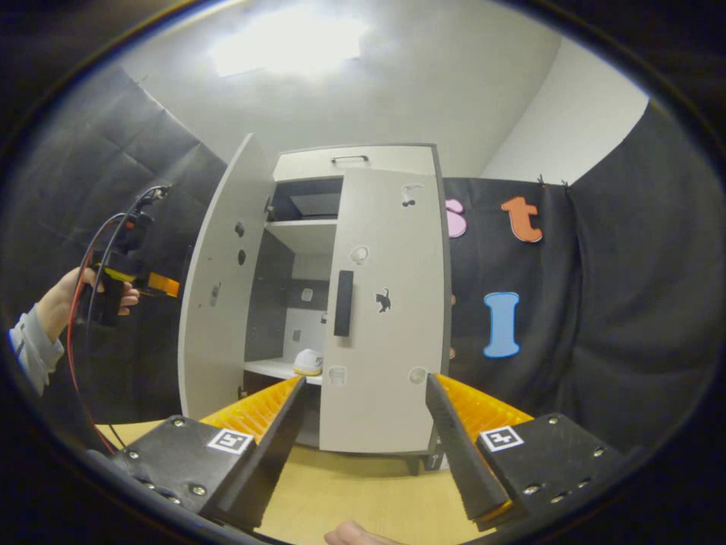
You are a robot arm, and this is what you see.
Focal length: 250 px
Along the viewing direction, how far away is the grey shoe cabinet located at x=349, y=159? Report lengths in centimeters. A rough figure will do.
That's 65 centimeters.

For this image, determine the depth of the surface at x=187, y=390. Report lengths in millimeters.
Its depth is about 310 millimeters.

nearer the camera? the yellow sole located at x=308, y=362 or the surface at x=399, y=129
The yellow sole located at x=308, y=362, it seems.

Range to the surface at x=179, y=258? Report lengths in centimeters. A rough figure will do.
77 centimeters or so.

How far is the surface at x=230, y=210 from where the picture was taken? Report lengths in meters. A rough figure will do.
Somewhere near 0.46 meters.

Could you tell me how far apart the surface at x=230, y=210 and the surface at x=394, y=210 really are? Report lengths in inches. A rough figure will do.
Best guess: 15 inches.

